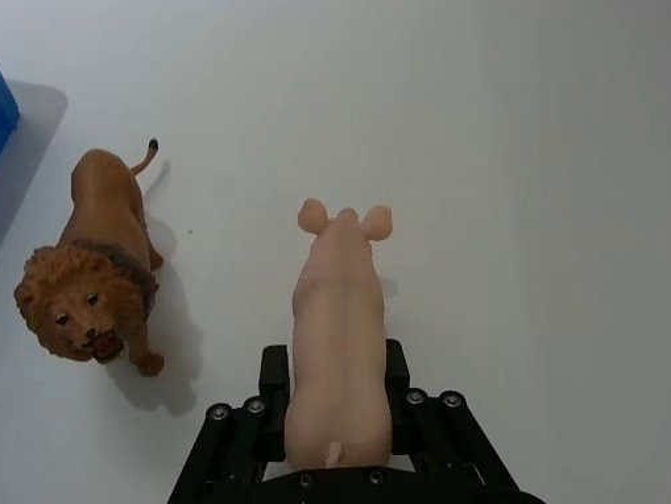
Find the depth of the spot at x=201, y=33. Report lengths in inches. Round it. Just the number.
12
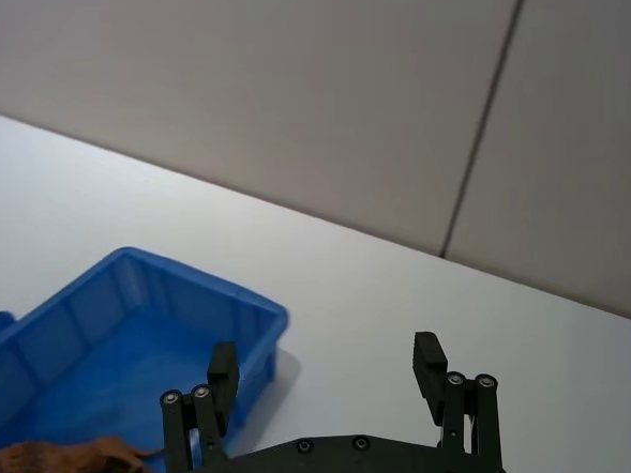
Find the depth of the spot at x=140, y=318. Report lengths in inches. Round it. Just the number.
16
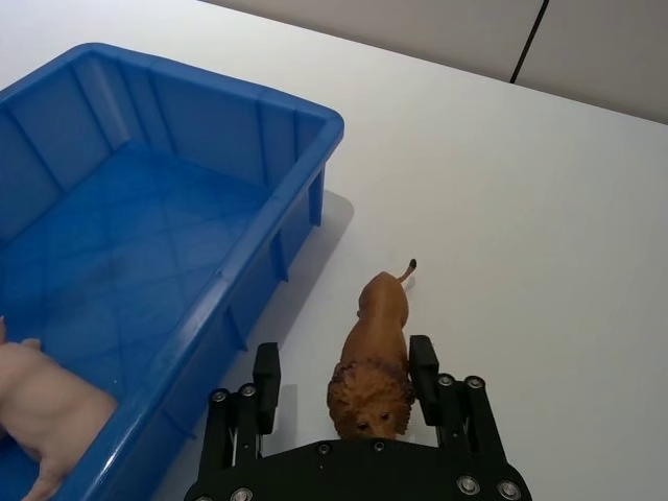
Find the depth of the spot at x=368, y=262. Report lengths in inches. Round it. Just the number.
10
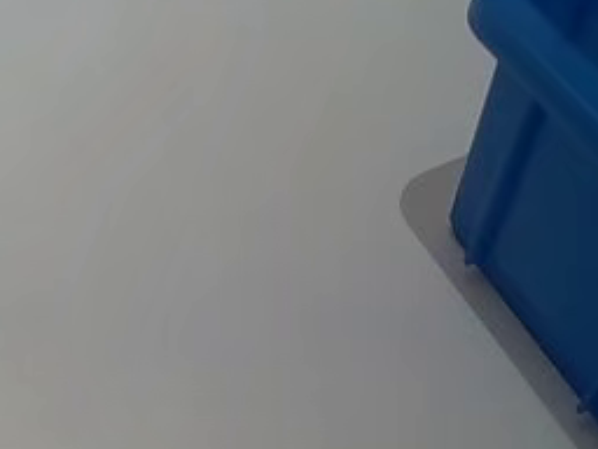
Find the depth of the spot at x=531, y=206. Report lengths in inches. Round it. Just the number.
8
